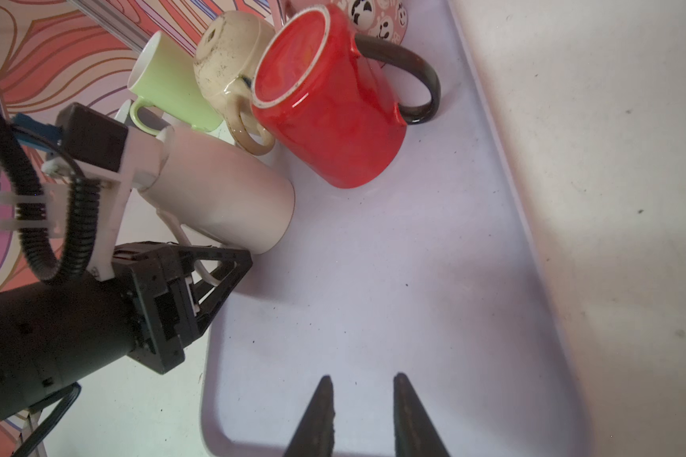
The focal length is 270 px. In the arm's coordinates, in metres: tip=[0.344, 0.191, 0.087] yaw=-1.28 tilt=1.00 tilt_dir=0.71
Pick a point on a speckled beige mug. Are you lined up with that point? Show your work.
Speckled beige mug: pixel (237, 35)
Going straight down, the gripper lands at: (423, 377)
Offset right in the picture ≈ -0.114 m
Offset up in the picture ≈ 0.260 m
Picture right, in the arm's axes = (cos(yaw), sin(yaw)) = (cos(-1.28), sin(-1.28)) = (0.287, -0.958)
Picture up, in the arm's axes = (-sin(yaw), cos(yaw)) = (0.958, 0.287)
Move = offset right × picture right + offset up × picture up = -0.114 × (0.287, -0.958) + 0.260 × (0.958, 0.287) = (0.216, 0.184) m
Target = tip + move = (0.344, 0.191) + (0.216, 0.184) = (0.560, 0.375) m
Distance to move = √(0.216² + 0.184²) = 0.284 m
Lined up (within 0.02 m)? 0.284 ≥ 0.02, so no
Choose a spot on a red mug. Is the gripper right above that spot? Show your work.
Red mug: pixel (324, 103)
Going straight down, the gripper lands at: (423, 377)
Offset right in the picture ≈ -0.018 m
Offset up in the picture ≈ 0.137 m
Picture right, in the arm's axes = (cos(yaw), sin(yaw)) = (cos(-1.28), sin(-1.28)) = (0.287, -0.958)
Picture up, in the arm's axes = (-sin(yaw), cos(yaw)) = (0.958, 0.287)
Move = offset right × picture right + offset up × picture up = -0.018 × (0.287, -0.958) + 0.137 × (0.958, 0.287) = (0.126, 0.057) m
Target = tip + move = (0.344, 0.191) + (0.126, 0.057) = (0.470, 0.248) m
Distance to move = √(0.126² + 0.057²) = 0.138 m
Lined up (within 0.02 m)? 0.138 ≥ 0.02, so no
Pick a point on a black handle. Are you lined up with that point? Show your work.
Black handle: pixel (375, 48)
Going straight down, the gripper lands at: (423, 377)
Offset right in the picture ≈ 0.014 m (as if seen from straight overhead; perspective puts the point's pixel left of the landing spot)
Offset up in the picture ≈ 0.161 m
Picture right, in the arm's axes = (cos(yaw), sin(yaw)) = (cos(-1.28), sin(-1.28)) = (0.287, -0.958)
Picture up, in the arm's axes = (-sin(yaw), cos(yaw)) = (0.958, 0.287)
Move = offset right × picture right + offset up × picture up = 0.014 × (0.287, -0.958) + 0.161 × (0.958, 0.287) = (0.158, 0.033) m
Target = tip + move = (0.344, 0.191) + (0.158, 0.033) = (0.502, 0.224) m
Distance to move = √(0.158² + 0.033²) = 0.161 m
Lined up (within 0.02 m)? 0.161 ≥ 0.02, so no
